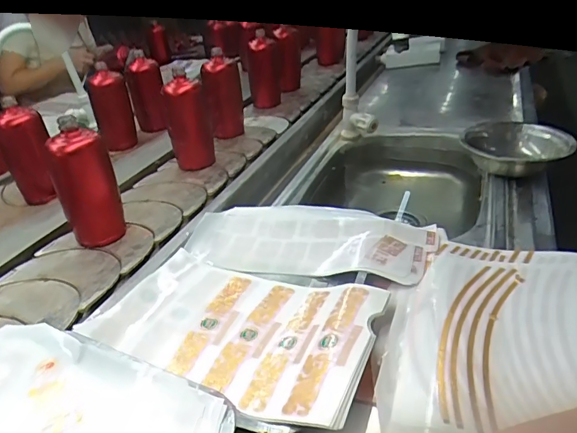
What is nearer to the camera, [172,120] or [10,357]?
[10,357]

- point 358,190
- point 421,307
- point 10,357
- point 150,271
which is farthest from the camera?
point 358,190

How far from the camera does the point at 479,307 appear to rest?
475mm

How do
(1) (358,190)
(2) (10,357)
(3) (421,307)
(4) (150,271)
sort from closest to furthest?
(2) (10,357) → (3) (421,307) → (4) (150,271) → (1) (358,190)

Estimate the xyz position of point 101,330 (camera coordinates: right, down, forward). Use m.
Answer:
(-0.207, 0.126, 0.485)

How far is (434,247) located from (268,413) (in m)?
0.309

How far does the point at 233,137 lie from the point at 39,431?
2.652ft

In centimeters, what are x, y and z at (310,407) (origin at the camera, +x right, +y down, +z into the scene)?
(1.8, 16.2, 38.0)

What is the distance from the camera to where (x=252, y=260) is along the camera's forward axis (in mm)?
624

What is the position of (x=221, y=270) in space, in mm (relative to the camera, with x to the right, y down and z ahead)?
(-92, 74, 609)

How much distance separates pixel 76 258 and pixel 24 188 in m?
0.285

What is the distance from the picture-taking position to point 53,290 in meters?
0.586

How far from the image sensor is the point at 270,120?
1153 mm

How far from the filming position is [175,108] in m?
0.866

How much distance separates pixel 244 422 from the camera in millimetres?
383

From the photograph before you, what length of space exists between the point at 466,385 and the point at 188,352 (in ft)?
0.898

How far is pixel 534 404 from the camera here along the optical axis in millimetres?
382

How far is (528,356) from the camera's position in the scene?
1.399 ft

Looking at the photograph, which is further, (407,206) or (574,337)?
(407,206)

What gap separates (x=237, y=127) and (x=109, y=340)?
65.9cm

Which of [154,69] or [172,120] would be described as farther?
[154,69]

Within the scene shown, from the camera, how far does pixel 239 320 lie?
518 mm

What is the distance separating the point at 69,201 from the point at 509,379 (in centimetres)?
59.5
